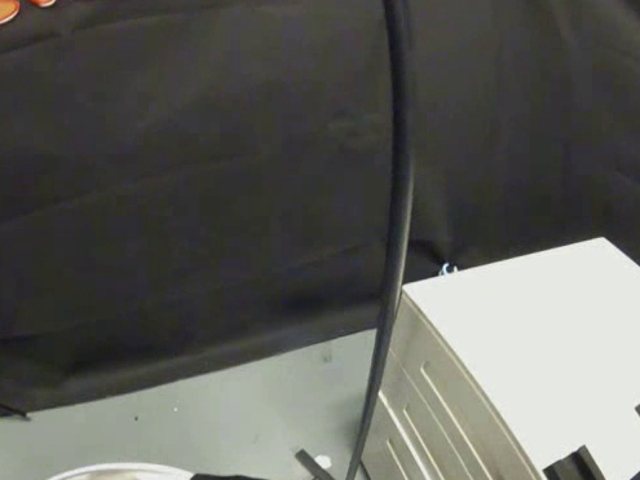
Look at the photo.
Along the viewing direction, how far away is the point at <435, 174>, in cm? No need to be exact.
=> 114 cm.
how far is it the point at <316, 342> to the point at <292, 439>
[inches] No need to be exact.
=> 15 in.
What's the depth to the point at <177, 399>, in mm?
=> 1069 mm.
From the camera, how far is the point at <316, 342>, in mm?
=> 1322 mm.
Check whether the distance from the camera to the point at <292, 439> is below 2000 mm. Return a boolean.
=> True
